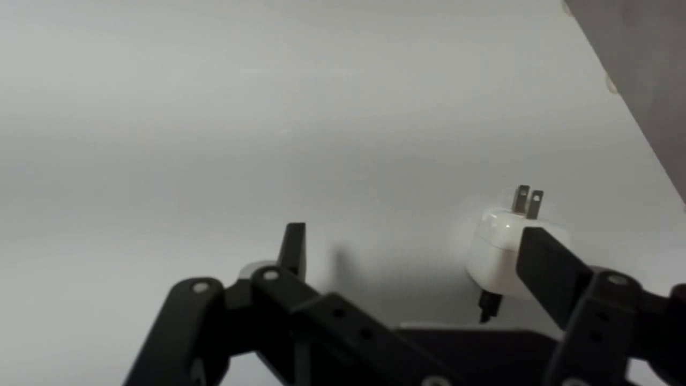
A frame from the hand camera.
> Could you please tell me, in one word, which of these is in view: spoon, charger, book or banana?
Charger
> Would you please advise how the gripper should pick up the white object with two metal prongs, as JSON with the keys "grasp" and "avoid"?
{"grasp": "hold the white body by opposite sides", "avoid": "squeezing or bending the metal prongs"}
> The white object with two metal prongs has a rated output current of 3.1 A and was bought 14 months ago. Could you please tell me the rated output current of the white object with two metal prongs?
Its rated output current is 3.1 A.
> Depth reading at point column 580, row 154? No need to be exact.
25 centimetres.
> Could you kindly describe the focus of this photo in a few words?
Soft and slightly blurry
> The adapter seen at column 491, row 257 — depth? No need to be exact.
25 centimetres.
